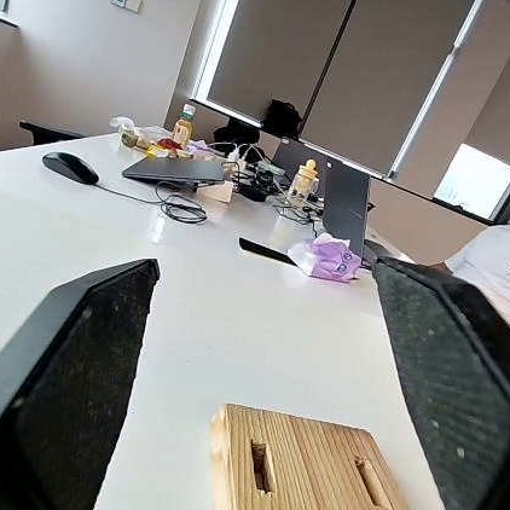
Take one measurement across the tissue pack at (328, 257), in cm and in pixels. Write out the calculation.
Real span ≈ 14.1 cm
Opposite edges: (293, 248), (359, 266)
Apparent span = sqrt((359 - 293)^2 + (266 - 248)^2) = 68 px
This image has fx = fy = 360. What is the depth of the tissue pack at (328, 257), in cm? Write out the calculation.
Distance from the camera = focal length * real span / apparent span = 360 * 14.1 / 68 = 74.6 cm
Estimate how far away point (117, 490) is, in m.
0.213
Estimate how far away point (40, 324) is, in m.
0.061
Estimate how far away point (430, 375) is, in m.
0.071
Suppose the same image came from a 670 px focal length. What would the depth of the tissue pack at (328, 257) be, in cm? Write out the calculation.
Distance from the camera = focal length * real span / apparent span = 670 * 14.1 / 68 = 138.9 cm
